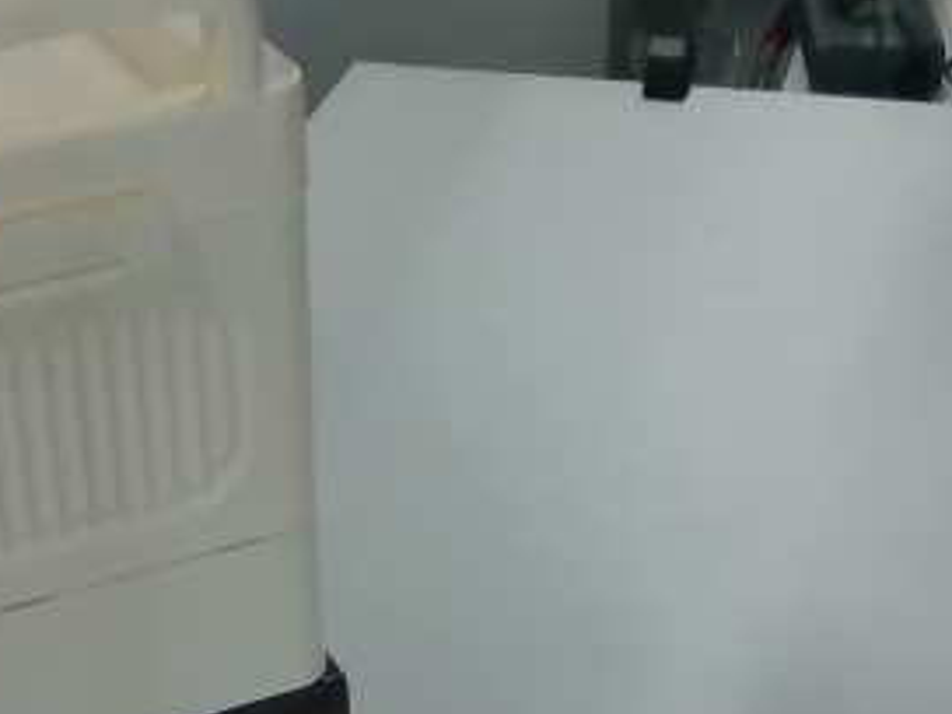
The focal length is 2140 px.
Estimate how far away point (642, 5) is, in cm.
98.1
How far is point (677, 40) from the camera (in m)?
1.015
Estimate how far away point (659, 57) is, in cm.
102.3
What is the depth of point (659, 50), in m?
1.021
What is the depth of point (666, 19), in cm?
99.2
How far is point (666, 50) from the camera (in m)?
1.021
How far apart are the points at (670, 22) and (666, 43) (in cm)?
2.9
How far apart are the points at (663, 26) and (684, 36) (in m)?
0.022
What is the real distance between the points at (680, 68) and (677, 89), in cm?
1.0
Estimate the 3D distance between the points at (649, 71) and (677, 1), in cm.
6.8
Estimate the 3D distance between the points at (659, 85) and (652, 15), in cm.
4.6
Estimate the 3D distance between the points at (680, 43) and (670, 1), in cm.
4.6
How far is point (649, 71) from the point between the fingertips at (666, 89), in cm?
1.6
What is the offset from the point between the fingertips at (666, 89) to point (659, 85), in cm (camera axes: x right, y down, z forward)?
-0.6, 0.2, -1.5
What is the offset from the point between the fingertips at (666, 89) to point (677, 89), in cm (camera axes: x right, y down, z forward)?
0.2, 0.4, -1.6
